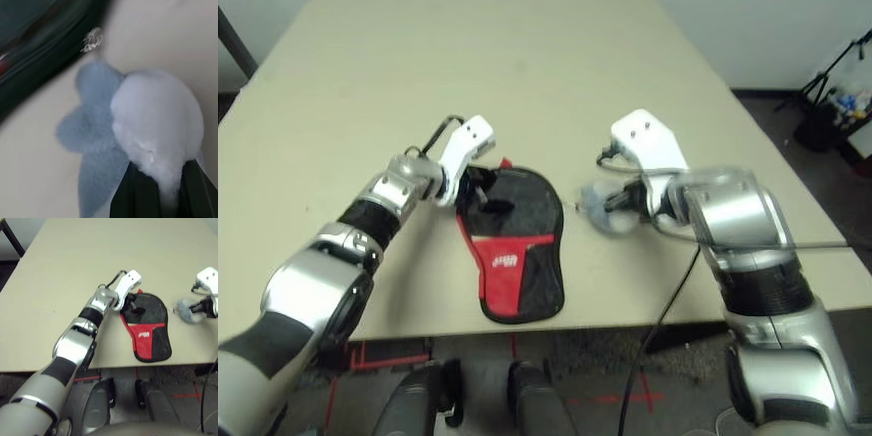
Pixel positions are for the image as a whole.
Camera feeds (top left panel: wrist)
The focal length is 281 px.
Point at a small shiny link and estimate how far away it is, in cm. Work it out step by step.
Location: (92, 38)
Edge pixels: (81, 52), (101, 31)
Size in the image = √((101 - 81)² + (52 - 31)²) = 29 px
True size ≈ 1.9 cm
Depth = focal length × true size / size in the image = 281 × 1.9 / 29 = 18.4 cm
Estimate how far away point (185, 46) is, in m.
0.19
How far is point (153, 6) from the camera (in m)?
0.18
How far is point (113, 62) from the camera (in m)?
0.18
